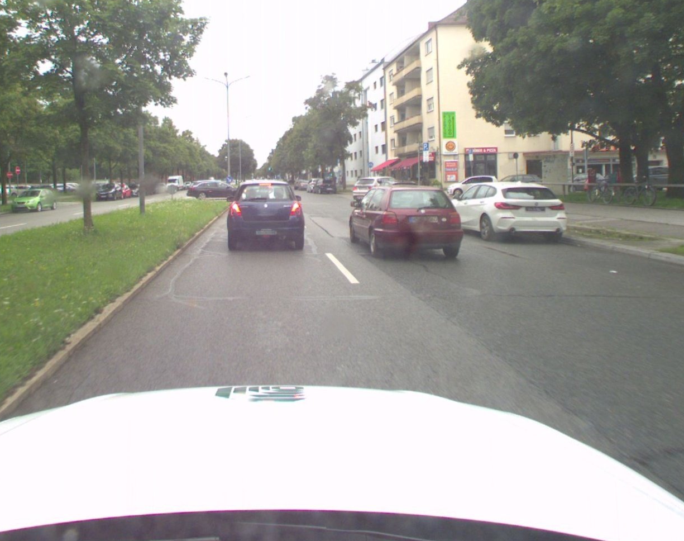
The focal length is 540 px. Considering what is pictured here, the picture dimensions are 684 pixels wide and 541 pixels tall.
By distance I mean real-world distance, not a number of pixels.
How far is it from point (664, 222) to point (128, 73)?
1448cm

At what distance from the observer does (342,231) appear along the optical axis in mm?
15869

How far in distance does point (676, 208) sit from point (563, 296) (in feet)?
49.1

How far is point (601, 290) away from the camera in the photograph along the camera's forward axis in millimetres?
8105

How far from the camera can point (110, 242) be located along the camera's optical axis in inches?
434

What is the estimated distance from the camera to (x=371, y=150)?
78.7 meters

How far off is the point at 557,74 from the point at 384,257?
1503cm

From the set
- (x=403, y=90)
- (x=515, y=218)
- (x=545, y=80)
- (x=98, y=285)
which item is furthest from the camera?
(x=403, y=90)

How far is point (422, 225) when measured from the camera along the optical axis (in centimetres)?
981

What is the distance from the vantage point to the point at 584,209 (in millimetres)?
21329

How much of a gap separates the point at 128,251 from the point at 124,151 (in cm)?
5367

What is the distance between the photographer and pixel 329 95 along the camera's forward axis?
2074 inches

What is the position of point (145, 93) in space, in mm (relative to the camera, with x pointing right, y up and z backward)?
(-4209, 3680, -10679)

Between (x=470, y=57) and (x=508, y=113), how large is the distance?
347cm

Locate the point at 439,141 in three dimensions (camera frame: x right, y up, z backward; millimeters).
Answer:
(8584, 11714, -50398)

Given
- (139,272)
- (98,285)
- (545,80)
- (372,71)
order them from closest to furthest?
(98,285) < (139,272) < (545,80) < (372,71)

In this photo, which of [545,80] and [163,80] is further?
[545,80]

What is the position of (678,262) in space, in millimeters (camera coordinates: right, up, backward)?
(5784, 232, -10773)

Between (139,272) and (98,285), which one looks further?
(139,272)

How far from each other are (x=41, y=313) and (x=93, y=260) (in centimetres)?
377

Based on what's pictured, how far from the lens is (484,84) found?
2726 centimetres

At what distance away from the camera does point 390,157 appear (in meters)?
67.4

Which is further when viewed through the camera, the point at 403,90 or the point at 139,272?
the point at 403,90
